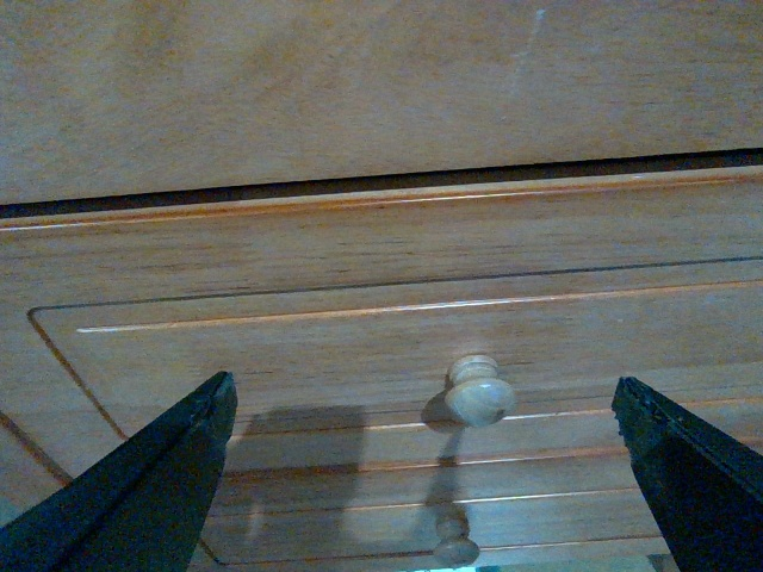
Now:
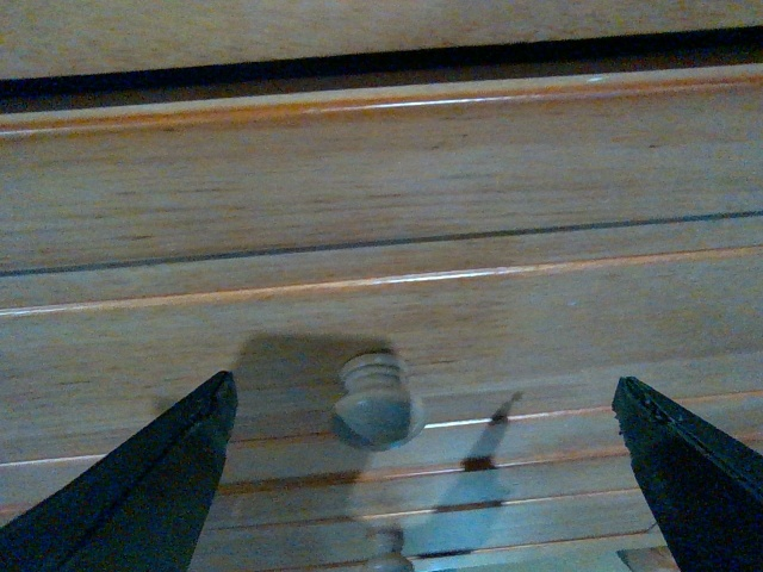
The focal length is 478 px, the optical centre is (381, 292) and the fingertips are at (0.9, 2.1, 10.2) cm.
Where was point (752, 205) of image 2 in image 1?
[750, 253]
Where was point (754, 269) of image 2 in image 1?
[750, 297]
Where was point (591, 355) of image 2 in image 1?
[633, 361]
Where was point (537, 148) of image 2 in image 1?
[601, 218]
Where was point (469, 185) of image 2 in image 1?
[556, 240]
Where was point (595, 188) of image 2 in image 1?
[638, 242]
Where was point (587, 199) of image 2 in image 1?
[632, 249]
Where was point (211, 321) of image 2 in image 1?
[370, 328]
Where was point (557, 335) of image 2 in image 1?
[608, 344]
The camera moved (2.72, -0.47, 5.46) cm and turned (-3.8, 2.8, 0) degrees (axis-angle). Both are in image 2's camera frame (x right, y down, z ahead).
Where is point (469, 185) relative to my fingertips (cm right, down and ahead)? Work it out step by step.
In image 1: (556, 240)
Lens distortion: small
With the camera's turn undone = (556, 240) rotated by (3.8, -2.8, 0) degrees = (531, 209)
Parallax in x = 531 - 469 = 62 px
Pixels from centre = 531 - 381 = 150 px
Depth = (focal length · move right - pixels from centre · move ahead) / parallax = (478 · 2.72 - 150 · 5.46) / 62 = (1300.16 - 819) / 62 = 481.16 / 62 = 7.8 cm
Right of the camera = (x - centre x) · depth / focal length = (469 - 381) · 7.8 / 478 = 1.4 cm
Down from the camera = (y - centre y) · depth / focal length = (185 - 292) · 7.8 / 478 = -1.7 cm
Offset = (right, down, depth) - fingertips = (1.4, -1.7, 7.8) - (0.9, 2.1, 10.2) = (0.5, -3.8, -2.4) cm
Would the fingertips close on that exact spot? no
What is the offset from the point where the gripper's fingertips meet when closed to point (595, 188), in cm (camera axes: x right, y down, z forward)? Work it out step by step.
In image 1: (638, 242)
Lens distortion: small
With the camera's turn undone = (638, 242) rotated by (3.8, -2.8, 0) degrees = (611, 211)
Parallax in y = 211 - 188 = 23 px
Pixels from centre = 211 - 292 = -81 px
Depth = (focal length · move down - pixels from centre · move ahead) / parallax = (478 · (-0.47) - (-81) · 5.46) / 23 = (-224.66 - (-442.26)) / 23 = 217.6 / 23 = 9.5 cm
Right of the camera = (x - centre x) · depth / focal length = (595 - 381) · 9.5 / 478 = 4.3 cm
Down from the camera = (y - centre y) · depth / focal length = (188 - 292) · 9.5 / 478 = -2.1 cm
Offset = (right, down, depth) - fingertips = (4.3, -2.1, 9.5) - (0.9, 2.1, 10.2) = (3.4, -4.2, -0.7) cm
Would the fingertips close on that exact spot? no
